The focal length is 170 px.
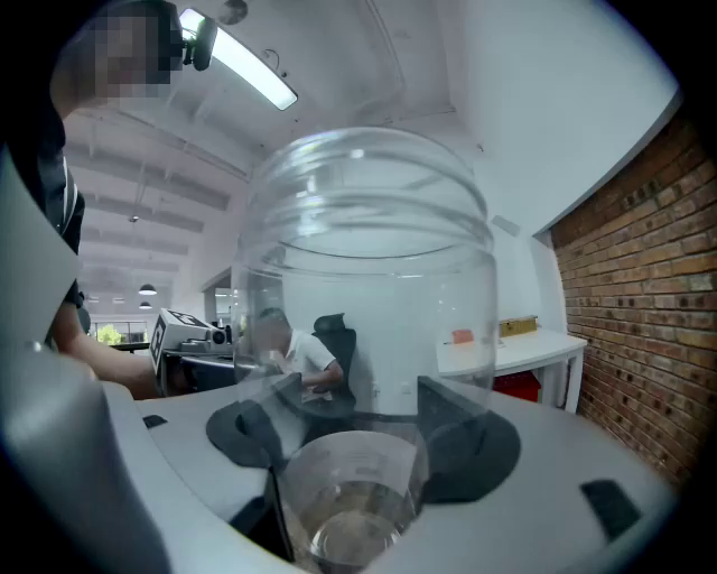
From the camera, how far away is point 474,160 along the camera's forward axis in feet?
3.490

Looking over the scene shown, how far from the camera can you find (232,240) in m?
2.522

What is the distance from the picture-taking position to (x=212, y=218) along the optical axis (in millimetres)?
3076

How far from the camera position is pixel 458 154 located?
113.8cm

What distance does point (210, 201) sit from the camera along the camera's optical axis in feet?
8.131

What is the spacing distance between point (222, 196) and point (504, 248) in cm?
451.5

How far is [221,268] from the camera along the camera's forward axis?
264.3 cm

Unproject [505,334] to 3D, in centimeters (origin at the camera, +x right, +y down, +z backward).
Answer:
(99.3, 31.2, -91.2)

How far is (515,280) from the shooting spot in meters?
1.009

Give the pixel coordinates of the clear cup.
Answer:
(370, 280)

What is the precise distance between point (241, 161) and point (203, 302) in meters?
3.694

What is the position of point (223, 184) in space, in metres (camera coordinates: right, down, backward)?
(-2.546, -1.960, -2.378)

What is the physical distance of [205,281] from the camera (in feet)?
9.844

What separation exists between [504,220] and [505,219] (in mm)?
13
